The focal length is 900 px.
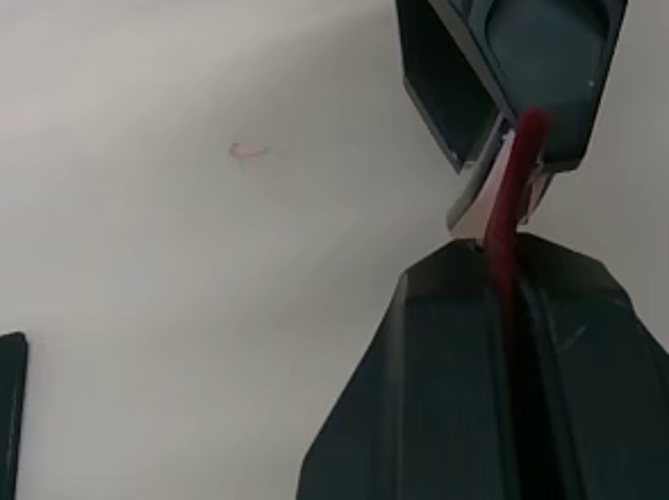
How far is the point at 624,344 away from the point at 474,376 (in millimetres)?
13

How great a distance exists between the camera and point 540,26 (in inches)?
3.98

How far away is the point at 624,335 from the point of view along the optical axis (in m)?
0.072

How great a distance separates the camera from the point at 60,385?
0.810ft

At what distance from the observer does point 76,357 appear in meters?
0.248

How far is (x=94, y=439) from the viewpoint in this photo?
0.767 ft

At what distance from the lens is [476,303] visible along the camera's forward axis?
7.5 cm

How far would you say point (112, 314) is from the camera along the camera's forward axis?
249 mm

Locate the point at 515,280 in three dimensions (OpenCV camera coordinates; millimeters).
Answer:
(17, 3, 82)

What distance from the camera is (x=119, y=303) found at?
25.0 centimetres

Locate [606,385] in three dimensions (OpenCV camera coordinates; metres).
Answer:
(0.021, 0.010, 0.068)

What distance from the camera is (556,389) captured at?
6.8 cm

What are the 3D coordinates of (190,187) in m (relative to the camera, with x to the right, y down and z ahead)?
(-0.040, -0.018, 0.255)
